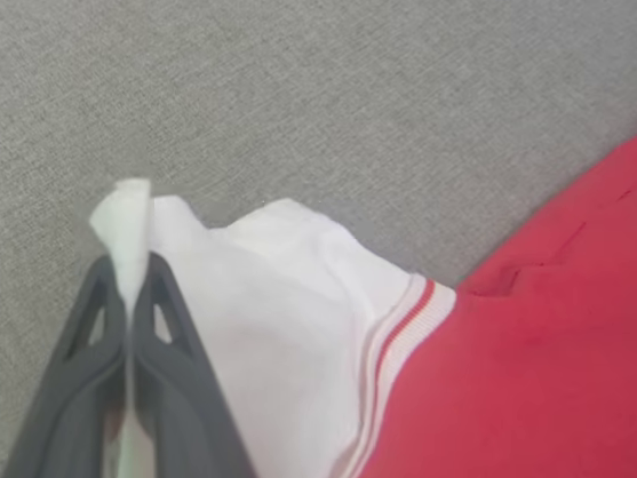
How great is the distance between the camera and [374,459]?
0.654 feet

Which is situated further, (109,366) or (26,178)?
(26,178)

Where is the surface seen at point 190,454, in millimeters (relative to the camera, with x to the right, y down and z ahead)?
(-15, 26, 66)

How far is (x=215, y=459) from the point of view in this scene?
65 millimetres

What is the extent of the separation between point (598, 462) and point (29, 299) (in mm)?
211

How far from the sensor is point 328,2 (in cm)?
27.6

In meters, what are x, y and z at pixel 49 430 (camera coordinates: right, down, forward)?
(-0.032, 0.024, 0.063)

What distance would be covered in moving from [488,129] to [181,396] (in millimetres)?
227

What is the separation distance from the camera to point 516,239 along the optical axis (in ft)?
0.824

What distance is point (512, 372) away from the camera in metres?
0.229

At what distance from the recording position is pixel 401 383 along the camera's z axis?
0.211 metres

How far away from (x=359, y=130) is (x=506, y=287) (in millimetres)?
83

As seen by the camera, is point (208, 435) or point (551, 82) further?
point (551, 82)

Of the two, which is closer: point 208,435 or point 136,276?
point 208,435

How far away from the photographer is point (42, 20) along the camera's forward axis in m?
0.233

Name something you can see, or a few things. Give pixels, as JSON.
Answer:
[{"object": "white sleeve", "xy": [269, 317]}]

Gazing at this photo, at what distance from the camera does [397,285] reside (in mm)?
219

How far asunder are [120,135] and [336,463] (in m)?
0.145
